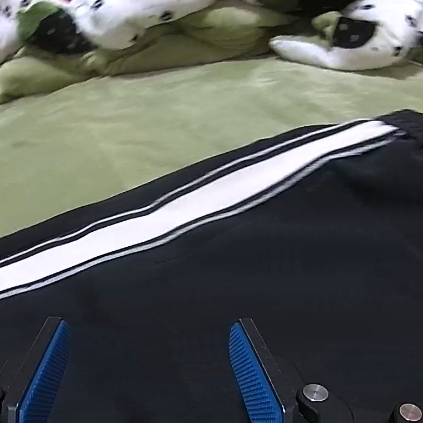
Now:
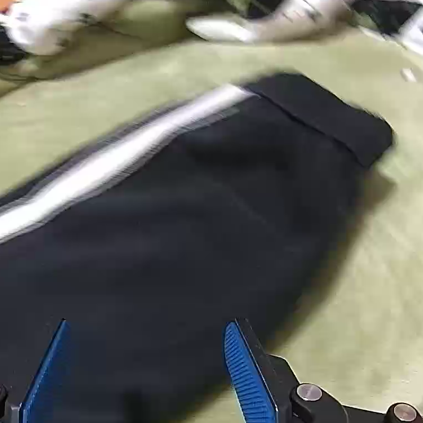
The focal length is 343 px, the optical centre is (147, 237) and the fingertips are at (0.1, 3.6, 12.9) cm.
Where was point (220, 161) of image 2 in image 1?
[374, 194]
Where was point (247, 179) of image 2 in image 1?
[403, 217]
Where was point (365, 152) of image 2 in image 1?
out of view
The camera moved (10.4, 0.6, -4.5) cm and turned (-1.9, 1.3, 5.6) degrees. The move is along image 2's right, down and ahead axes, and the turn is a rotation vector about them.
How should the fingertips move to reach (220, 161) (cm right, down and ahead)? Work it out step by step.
In image 1: (374, 194)
Lens distortion: too large to triangulate
Depth by eye ≈ 24.9 cm
Right of the camera ≈ 5.5 cm
Down from the camera ≈ -5.7 cm
From the fingertips = (right, down, depth) - fingertips = (5.5, -5.7, 24.9) - (0.1, 3.6, 12.9) = (5.4, -9.3, 12.0) cm
If I closed now, would that point be between the fingertips? no
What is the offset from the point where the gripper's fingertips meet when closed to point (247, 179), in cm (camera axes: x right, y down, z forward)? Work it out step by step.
In image 1: (403, 217)
Lens distortion: too large to triangulate
Depth by eye ≈ 23.1 cm
Right of the camera ≈ 7.0 cm
Down from the camera ≈ -4.1 cm
From the fingertips = (right, down, depth) - fingertips = (7.0, -4.1, 23.1) - (0.1, 3.6, 12.9) = (6.9, -7.7, 10.2) cm
If I closed now, would that point be between the fingertips? no
